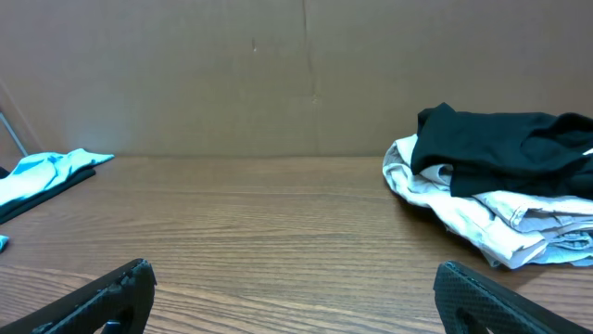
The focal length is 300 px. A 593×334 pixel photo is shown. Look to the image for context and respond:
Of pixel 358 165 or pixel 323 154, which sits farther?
pixel 323 154

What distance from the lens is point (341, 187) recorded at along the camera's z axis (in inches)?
20.58

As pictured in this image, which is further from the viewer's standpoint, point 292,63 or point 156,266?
point 292,63

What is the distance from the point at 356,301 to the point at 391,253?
0.086 metres

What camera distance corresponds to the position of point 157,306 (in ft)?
1.082

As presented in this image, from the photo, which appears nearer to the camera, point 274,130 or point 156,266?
point 156,266

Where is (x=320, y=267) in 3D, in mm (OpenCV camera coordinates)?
(31, 121, 358)

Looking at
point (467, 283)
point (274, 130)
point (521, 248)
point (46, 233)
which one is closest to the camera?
point (467, 283)

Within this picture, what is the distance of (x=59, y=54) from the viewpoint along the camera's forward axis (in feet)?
2.203

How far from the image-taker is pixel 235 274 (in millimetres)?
363

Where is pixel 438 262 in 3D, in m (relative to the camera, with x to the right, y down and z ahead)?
(0.167, 0.111, 0.345)

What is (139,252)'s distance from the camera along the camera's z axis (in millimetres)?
417

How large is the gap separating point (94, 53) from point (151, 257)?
1.648ft

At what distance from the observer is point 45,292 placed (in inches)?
14.37

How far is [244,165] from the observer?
0.655m

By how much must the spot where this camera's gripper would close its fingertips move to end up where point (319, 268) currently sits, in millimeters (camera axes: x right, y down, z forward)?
(30, 87, 262)

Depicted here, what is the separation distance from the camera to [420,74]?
1.735 feet

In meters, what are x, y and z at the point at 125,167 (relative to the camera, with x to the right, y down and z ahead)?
(-0.404, 0.004, 0.719)

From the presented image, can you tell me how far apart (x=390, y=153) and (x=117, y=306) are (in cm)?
49.0

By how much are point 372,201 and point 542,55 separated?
36.0 centimetres

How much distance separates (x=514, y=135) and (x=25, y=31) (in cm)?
95.1

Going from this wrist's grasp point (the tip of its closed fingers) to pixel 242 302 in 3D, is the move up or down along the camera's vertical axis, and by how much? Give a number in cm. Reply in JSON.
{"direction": "down", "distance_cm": 11.3}

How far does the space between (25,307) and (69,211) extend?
23.9 cm

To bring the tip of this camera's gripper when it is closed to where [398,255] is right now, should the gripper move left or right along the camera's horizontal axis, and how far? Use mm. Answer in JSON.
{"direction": "right", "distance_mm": 127}

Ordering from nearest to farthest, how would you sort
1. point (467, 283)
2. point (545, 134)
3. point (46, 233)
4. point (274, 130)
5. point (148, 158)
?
1. point (467, 283)
2. point (545, 134)
3. point (46, 233)
4. point (274, 130)
5. point (148, 158)

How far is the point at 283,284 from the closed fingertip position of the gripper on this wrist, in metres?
0.265

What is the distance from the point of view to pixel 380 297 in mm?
311
